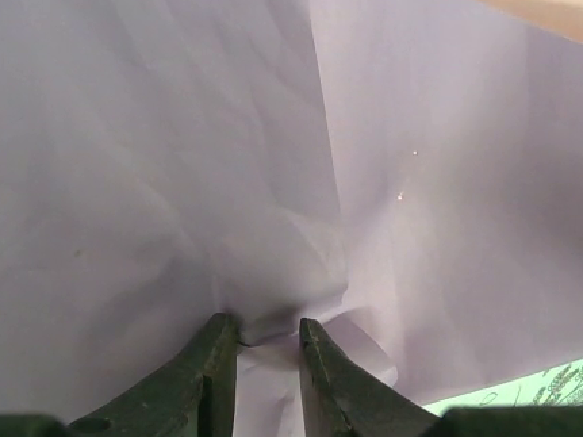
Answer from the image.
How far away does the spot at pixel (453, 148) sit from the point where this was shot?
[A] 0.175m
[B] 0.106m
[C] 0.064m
A
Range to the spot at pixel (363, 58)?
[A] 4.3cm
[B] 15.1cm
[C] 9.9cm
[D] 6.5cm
B
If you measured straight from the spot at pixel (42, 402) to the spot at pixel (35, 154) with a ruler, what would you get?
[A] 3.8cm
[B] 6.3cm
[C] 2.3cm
B
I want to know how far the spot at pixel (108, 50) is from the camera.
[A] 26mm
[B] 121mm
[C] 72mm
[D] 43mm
B
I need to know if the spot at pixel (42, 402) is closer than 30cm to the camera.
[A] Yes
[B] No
A
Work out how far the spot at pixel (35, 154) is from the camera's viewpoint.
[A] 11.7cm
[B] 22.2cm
A
